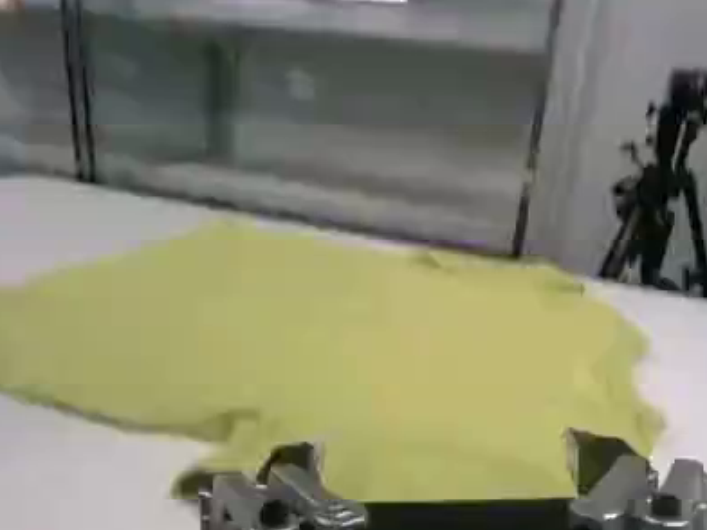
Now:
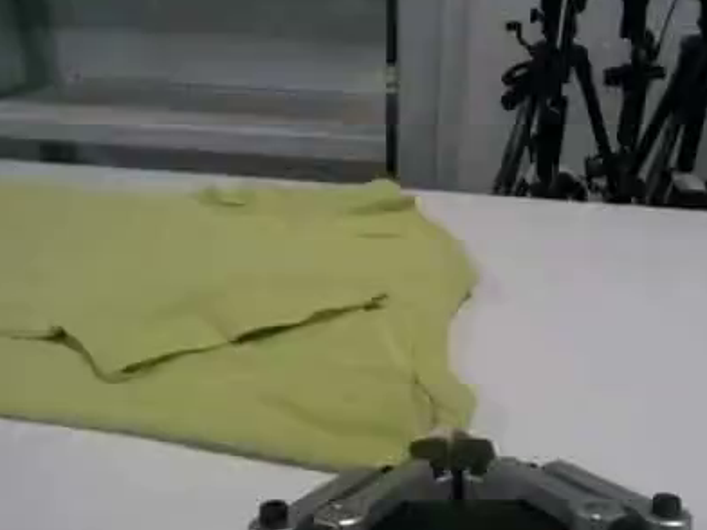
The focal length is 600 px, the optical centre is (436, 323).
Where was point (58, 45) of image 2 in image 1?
[237, 126]
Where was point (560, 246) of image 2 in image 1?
[681, 327]
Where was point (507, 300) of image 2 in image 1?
[645, 358]
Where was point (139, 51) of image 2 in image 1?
[302, 136]
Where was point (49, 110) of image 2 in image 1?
[229, 176]
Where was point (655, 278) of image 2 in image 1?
out of view
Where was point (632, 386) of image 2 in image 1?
out of view
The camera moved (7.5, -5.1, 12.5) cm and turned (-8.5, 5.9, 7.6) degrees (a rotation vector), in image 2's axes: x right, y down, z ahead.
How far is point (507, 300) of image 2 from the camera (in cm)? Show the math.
In image 1: (645, 358)
Lens distortion: small
Corrected for the turn = (645, 358) rotated by (8.5, -5.9, -7.6) degrees = (576, 246)
Shift in x = 576 − 507 = 69 px
Pixels from centre = 576 − 436 = 140 px
Depth = (focal length × move right − pixels from centre × move ahead) / shift = (600 × 7.5 − 140 × 12.5) / 69 = (4500 − 1750) / 69 = 2750 / 69 = 39.9 cm
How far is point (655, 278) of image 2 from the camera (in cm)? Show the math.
In image 1: out of view, so can't triangulate
Depth ≈ 43.0 cm
